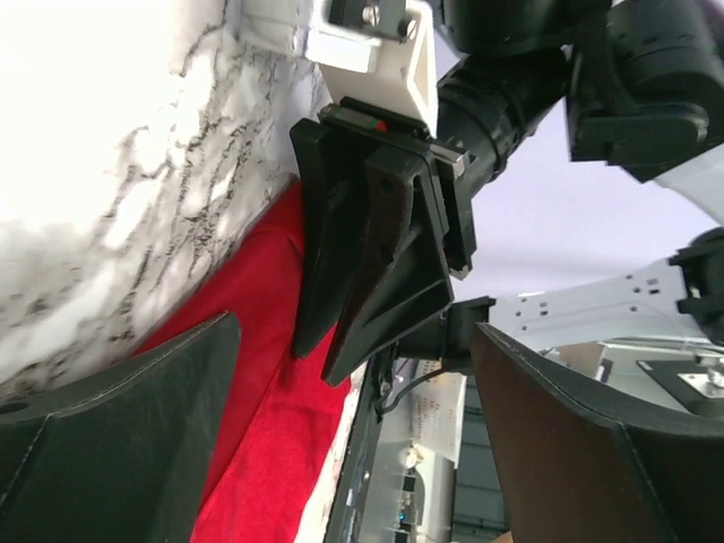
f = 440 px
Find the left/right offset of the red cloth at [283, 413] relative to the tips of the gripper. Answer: left 3.6 cm
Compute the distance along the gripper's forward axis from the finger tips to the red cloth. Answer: 1.3 cm
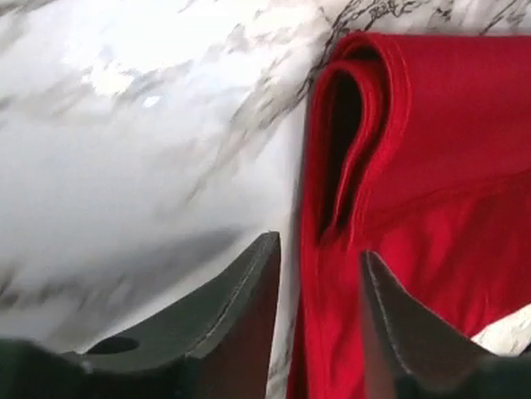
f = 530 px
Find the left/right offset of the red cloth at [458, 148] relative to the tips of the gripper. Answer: right 4.9 cm
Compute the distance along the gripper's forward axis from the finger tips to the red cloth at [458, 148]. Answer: 5.3 cm
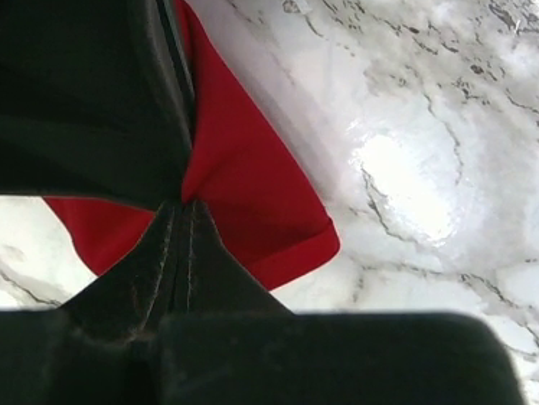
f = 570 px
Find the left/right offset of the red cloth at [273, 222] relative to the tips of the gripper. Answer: right 2.3 cm
